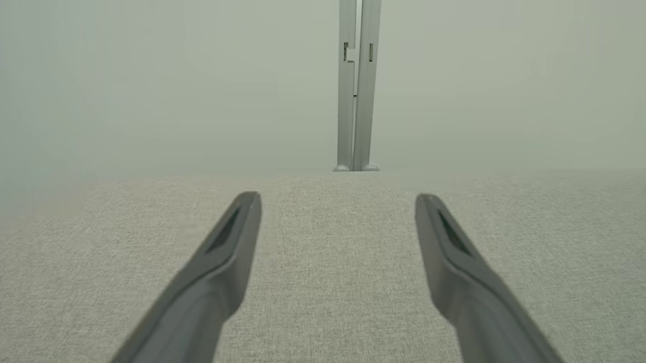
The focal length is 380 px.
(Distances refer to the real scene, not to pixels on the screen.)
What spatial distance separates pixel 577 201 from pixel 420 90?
17.20 inches

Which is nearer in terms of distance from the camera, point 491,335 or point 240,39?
point 491,335

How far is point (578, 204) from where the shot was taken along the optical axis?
42.5 centimetres

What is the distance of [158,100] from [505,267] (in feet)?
2.326

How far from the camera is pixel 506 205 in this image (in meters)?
0.423

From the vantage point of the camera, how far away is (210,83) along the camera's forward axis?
761mm

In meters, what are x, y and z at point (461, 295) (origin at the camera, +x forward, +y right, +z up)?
(0.081, 0.030, -0.025)

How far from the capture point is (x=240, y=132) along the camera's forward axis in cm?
81.1

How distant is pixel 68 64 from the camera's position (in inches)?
28.44

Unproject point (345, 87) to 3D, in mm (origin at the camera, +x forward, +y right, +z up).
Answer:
(786, 47, 198)

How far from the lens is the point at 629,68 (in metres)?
0.810

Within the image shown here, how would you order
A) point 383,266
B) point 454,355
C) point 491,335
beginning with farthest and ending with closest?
point 383,266 → point 454,355 → point 491,335

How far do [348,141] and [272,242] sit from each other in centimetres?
51.3

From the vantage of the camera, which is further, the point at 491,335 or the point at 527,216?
the point at 527,216

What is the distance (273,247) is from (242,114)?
504 mm

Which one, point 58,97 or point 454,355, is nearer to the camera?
point 454,355

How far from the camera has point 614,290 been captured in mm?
297

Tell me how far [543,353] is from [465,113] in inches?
32.87

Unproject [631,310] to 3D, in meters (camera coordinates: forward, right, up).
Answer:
(0.278, 0.238, -0.100)

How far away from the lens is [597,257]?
0.333m

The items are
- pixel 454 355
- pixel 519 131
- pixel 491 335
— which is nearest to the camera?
pixel 491 335

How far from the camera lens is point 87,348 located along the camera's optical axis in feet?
0.838

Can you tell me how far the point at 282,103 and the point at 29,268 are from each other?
0.548 metres
